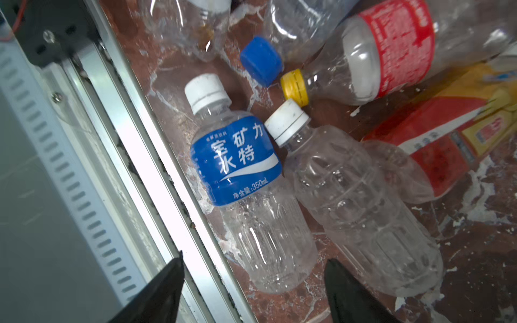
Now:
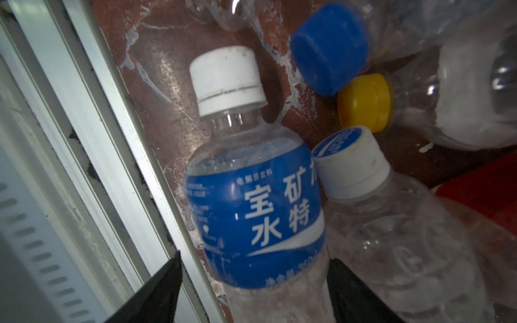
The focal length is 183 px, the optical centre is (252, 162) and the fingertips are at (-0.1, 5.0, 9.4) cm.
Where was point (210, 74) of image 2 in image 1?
[194, 90]
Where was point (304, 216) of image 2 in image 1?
[250, 155]
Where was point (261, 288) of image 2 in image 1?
[233, 202]
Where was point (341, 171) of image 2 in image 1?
[276, 124]
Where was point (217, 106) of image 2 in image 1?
[199, 106]
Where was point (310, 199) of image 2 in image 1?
[254, 145]
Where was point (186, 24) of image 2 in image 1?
[184, 64]
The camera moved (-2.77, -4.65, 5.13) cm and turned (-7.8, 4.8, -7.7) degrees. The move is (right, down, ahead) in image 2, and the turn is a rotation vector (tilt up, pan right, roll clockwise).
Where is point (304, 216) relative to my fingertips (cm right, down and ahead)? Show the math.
In image 1: (250, 155)
Lens distortion: small
Without the rotation = (250, 155) rotated by (7.8, -4.8, 7.7) degrees = (237, 128)
Disparity in y = 128 - 216 = -88 px
Pixels from centre = 128 - 162 = -34 px
Depth = (focal length * move down - pixels from centre * move ahead) / disparity = (183 * (-4.65) - (-34) * 5.13) / (-88) = (-850.95 - (-174.42)) / (-88) = -676.53 / (-88) = 7.7 cm
Right of the camera ~ 2.2 cm
Down from the camera ~ 2.1 cm
Offset = (right, down, depth) - fingertips = (2.2, 2.1, 7.7) - (-0.1, 5.0, 9.4) = (2.3, -2.9, -1.7) cm
Between the fingers? no
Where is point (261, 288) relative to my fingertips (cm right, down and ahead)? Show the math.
In image 1: (233, 202)
Lens distortion: small
Without the rotation = (233, 202) rotated by (7.8, -4.8, 7.7) degrees = (214, 173)
Disparity in y = 173 - 288 = -115 px
Pixels from centre = 173 - 162 = 11 px
Depth = (focal length * move down - pixels from centre * move ahead) / disparity = (183 * (-4.65) - 11 * 5.13) / (-115) = (-850.95 - 56.43) / (-115) = -907.38 / (-115) = 7.9 cm
Right of the camera ~ 0.4 cm
Down from the camera ~ 5.1 cm
Offset = (right, down, depth) - fingertips = (0.4, 5.1, 7.9) - (-0.1, 5.0, 9.4) = (0.5, 0.1, -1.5) cm
Between the fingers? yes
